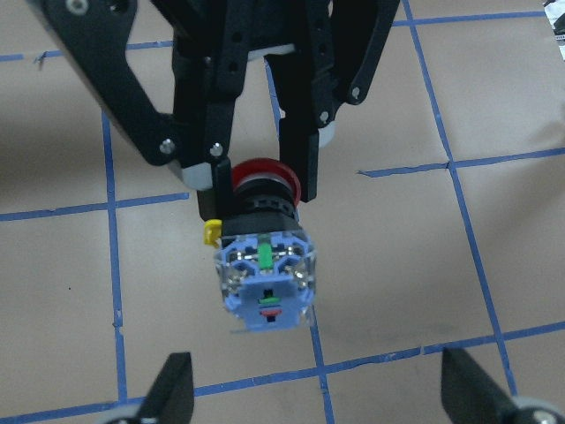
Current distance from fingertips to the button at (265, 275)?
(A) 23 millimetres (B) 13 millimetres (C) 42 millimetres (D) 7 millimetres

C

